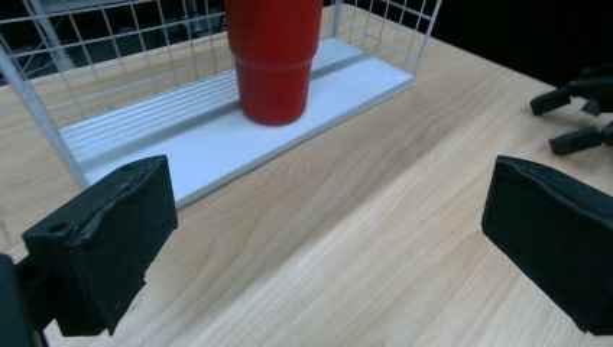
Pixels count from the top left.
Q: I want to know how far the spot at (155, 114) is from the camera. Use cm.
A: The spot at (155, 114) sits about 33 cm away.
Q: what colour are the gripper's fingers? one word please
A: black
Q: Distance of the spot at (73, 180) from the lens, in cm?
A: It's 28 cm away.
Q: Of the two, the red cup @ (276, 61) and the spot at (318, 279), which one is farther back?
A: The red cup @ (276, 61) sits farther back.
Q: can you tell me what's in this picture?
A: a red cup stands on a white rack with wire sides on a wooden table, with black gripper fingers at the left and right edges.
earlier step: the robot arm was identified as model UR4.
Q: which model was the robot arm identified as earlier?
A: the arm was identified as model UR4.
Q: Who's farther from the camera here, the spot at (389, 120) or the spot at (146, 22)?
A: That's the spot at (146, 22).
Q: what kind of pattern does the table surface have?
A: it has a light wood grain pattern.
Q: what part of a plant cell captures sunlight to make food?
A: the chloroplast
